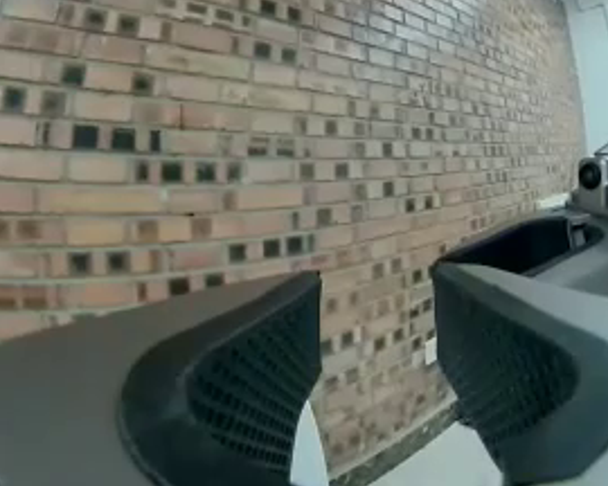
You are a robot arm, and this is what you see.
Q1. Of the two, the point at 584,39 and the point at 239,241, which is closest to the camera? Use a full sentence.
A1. Comparing how far the point at 584,39 and the point at 239,241 are from the camera, the nearer is the point at 239,241.

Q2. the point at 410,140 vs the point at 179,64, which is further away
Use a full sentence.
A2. Of the point at 410,140 and the point at 179,64, the one farther from the camera is the point at 410,140.

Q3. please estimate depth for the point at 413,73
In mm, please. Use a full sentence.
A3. The estimated depth of the point at 413,73 from the camera is 1029 mm.

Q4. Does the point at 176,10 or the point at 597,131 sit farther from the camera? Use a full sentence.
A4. Checking the point at 176,10 against the point at 597,131, the farther from the camera turns out to be the point at 597,131.

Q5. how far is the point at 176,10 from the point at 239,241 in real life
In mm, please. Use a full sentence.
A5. The point at 239,241 and the point at 176,10 sit about 552 mm from each other.

